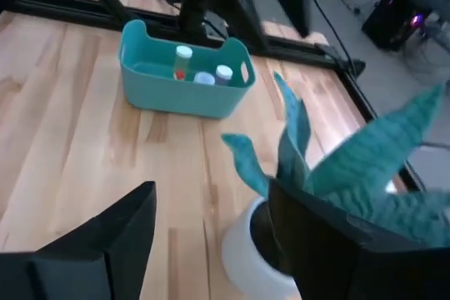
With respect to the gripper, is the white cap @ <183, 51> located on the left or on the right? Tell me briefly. The white cap @ <183, 51>? left.
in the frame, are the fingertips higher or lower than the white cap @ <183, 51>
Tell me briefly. The fingertips are lower in the frame.
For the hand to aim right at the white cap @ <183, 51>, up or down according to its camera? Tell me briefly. Up, in its own frame.
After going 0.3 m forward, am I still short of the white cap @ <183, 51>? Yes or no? yes
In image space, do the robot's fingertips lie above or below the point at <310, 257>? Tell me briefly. In the photo, the robot's fingertips are above the point at <310, 257>.
